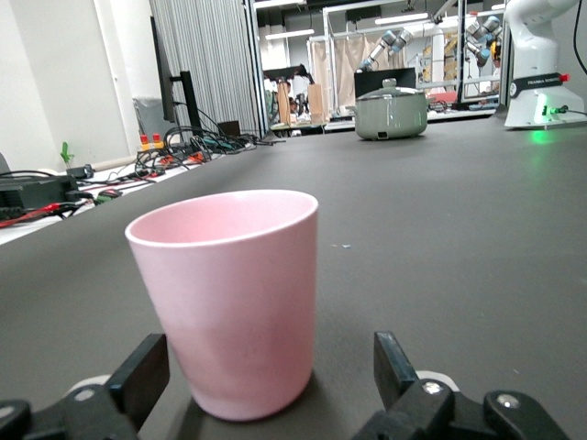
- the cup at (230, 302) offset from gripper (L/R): 1.1 centimeters left
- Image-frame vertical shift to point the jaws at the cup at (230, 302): up
